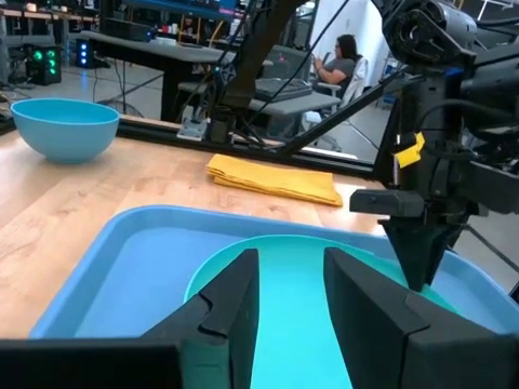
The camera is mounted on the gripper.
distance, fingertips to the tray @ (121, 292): 10.0 inches.
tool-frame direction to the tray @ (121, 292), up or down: Down.
